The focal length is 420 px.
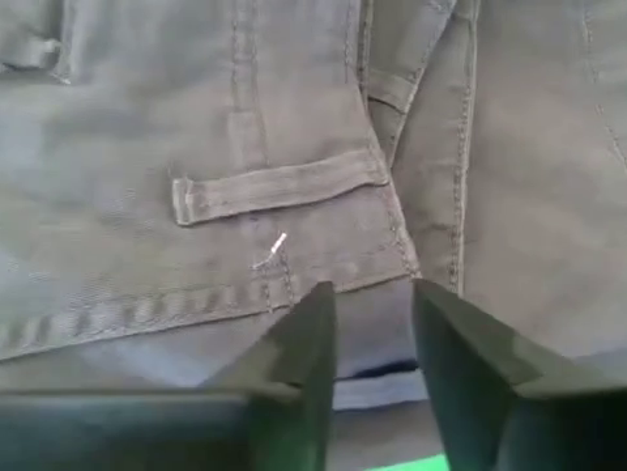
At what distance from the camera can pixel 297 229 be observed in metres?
0.127

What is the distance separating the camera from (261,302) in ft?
0.379

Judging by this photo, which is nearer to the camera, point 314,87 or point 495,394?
point 495,394

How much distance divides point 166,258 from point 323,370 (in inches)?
2.40

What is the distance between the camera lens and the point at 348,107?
5.63 inches

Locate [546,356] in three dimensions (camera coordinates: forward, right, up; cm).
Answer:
(6.5, 3.7, -1.9)

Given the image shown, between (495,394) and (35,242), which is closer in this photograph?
(495,394)

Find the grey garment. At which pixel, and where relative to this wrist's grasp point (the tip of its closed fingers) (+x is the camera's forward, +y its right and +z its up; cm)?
[241,170], offset (2.1, -3.7, 3.8)

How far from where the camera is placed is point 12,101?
0.119 metres

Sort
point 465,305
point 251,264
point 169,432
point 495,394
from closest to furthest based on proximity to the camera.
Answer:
point 169,432, point 495,394, point 465,305, point 251,264

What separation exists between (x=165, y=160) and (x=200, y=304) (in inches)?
1.76

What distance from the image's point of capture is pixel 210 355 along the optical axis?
0.112 m

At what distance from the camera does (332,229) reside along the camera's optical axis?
127 millimetres

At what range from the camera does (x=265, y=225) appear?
126 mm

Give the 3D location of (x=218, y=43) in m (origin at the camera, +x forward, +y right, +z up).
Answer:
(0.137, -0.030, 0.062)

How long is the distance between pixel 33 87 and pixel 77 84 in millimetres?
12

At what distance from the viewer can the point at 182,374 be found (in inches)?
4.35

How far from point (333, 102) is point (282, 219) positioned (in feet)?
0.150
